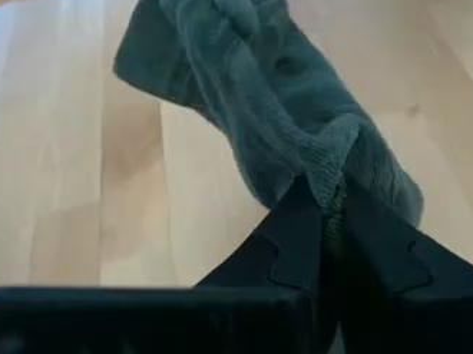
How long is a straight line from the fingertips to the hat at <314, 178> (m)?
0.014
